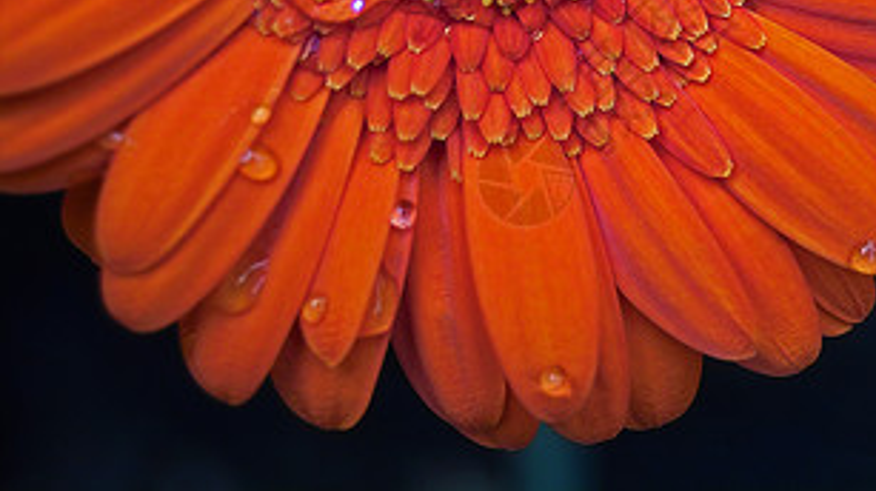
**What is the maximum extent of the orange petal at [275, 269]?**
Looks like 1.0 in.

**depth from camera for the orange petal at [275, 269]**
Estimated at 6.3 in.

